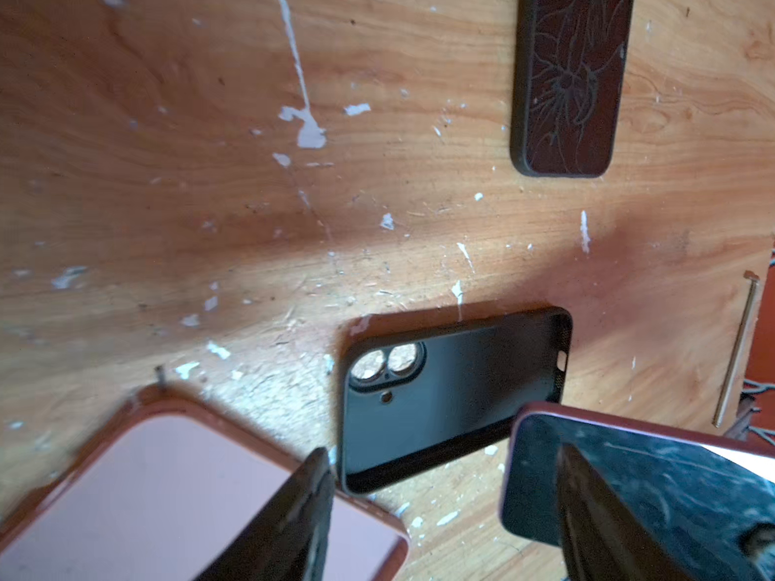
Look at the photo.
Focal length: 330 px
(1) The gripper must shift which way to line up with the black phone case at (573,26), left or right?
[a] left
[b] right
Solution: [b]
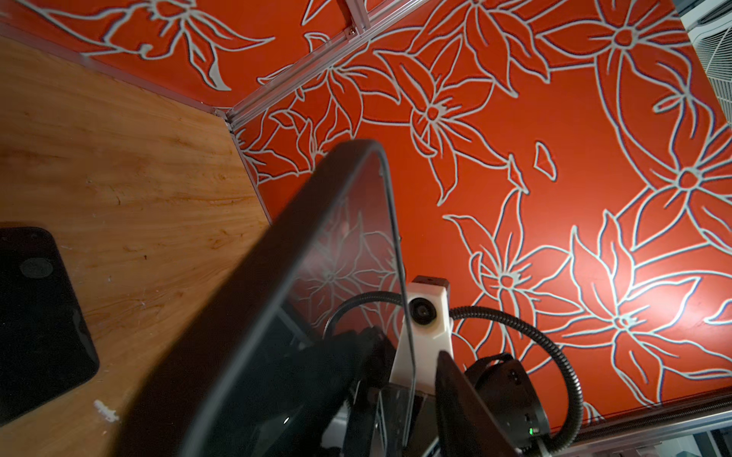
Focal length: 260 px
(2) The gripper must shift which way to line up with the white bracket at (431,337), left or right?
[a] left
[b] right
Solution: [b]
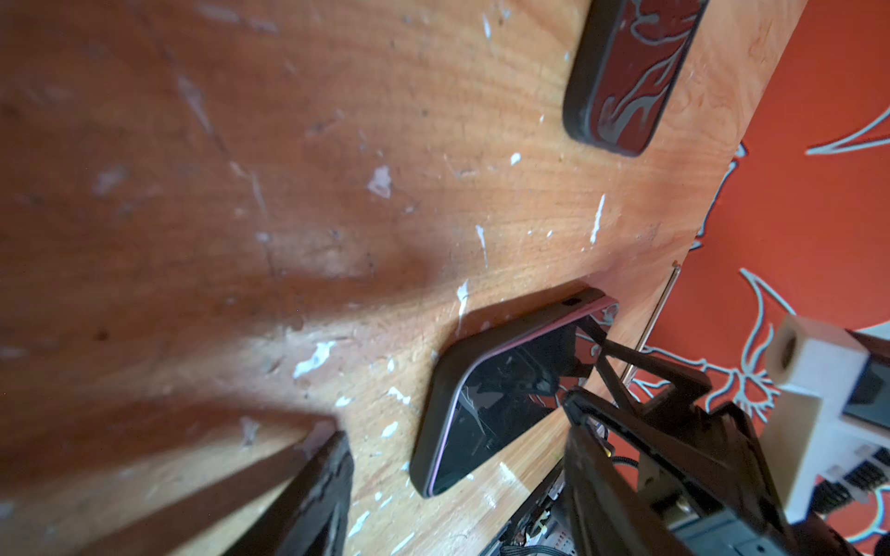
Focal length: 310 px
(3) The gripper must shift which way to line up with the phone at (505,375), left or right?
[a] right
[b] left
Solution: [a]
